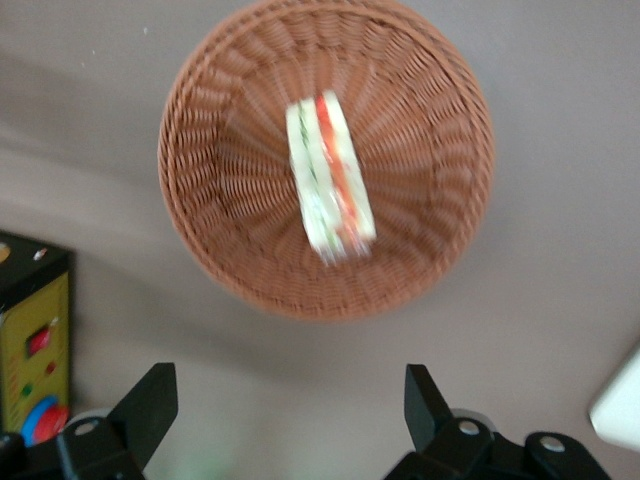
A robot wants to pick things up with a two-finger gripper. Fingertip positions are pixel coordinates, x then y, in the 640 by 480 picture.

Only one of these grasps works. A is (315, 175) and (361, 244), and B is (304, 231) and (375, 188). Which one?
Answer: B

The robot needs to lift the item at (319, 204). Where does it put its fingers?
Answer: [[286, 220], [383, 182]]

